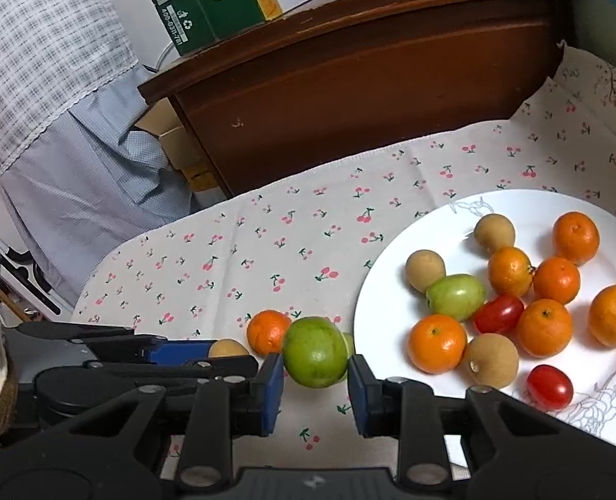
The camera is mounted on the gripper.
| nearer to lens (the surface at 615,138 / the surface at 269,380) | the surface at 269,380 |
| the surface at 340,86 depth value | 15 inches |
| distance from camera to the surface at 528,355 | 7 inches |
